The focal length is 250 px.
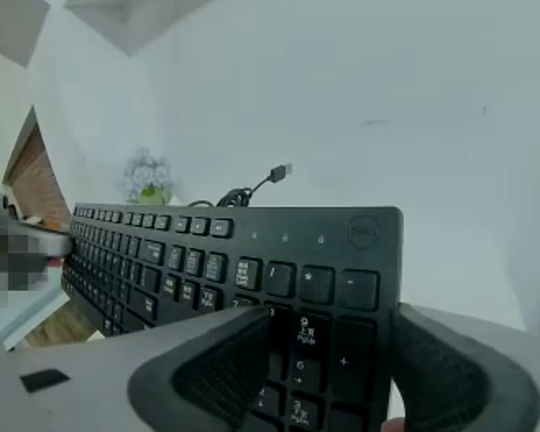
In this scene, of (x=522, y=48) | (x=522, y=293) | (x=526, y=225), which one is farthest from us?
(x=522, y=293)

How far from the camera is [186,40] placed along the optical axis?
1.476ft

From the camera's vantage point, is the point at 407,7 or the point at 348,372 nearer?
the point at 348,372

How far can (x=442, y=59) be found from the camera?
247mm

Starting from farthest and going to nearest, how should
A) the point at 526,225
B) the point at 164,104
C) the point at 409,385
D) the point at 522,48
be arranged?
the point at 164,104, the point at 526,225, the point at 522,48, the point at 409,385

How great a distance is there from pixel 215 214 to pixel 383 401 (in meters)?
0.13

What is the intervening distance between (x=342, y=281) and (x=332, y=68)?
0.35 m

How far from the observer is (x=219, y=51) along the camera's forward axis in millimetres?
424

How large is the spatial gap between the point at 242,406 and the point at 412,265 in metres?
0.42

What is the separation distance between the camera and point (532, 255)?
29.4cm

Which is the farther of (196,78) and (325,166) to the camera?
(196,78)

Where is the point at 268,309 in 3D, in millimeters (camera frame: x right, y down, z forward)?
(-2, 43, 114)

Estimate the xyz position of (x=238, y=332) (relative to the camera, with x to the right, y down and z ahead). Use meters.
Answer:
(-0.013, 0.046, 0.098)

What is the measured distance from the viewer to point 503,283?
0.29 meters

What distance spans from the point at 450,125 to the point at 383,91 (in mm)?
117

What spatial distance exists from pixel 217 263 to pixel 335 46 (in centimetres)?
35.5

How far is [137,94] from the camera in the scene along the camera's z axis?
1.969 ft

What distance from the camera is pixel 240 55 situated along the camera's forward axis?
1.333 ft

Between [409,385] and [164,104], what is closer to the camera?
[409,385]

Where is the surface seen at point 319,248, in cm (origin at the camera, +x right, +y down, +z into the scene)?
(2.3, 1.6, 11.6)

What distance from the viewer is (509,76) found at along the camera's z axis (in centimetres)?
20.4

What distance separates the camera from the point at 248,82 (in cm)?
42.5

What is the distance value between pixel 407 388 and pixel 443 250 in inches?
15.75
